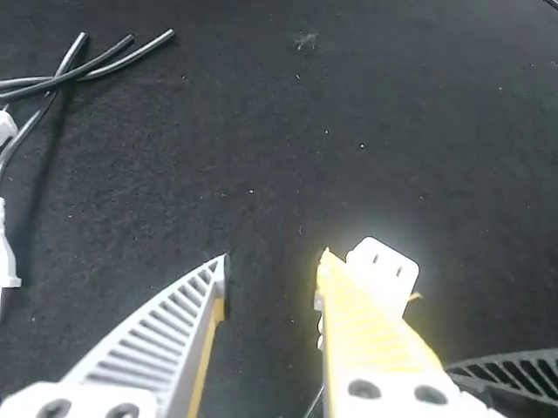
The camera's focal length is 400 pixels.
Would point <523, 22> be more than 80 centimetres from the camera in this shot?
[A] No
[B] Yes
A
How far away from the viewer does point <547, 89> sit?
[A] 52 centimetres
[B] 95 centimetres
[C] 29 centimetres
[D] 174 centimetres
C
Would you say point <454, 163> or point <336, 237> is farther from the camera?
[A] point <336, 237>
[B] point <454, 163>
B
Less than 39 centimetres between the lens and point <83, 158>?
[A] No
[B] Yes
B
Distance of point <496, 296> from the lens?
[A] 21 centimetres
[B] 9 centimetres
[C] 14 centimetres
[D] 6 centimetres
A
